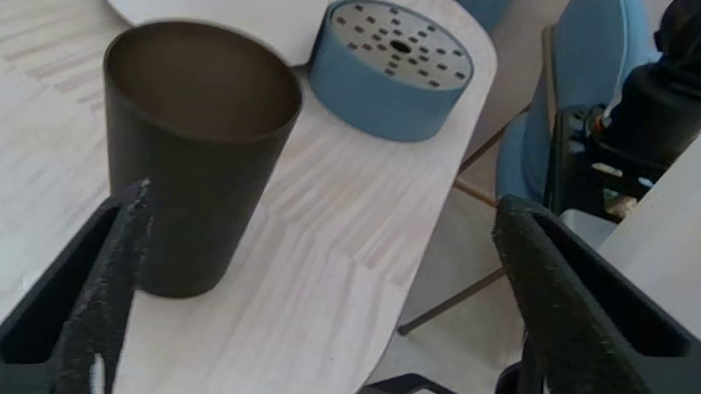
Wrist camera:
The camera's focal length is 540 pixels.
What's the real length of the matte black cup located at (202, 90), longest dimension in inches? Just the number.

5.2

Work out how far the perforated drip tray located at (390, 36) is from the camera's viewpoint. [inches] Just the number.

16.9

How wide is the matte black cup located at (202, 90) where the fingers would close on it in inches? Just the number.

2.8

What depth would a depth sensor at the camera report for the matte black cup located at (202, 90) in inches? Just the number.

10.0

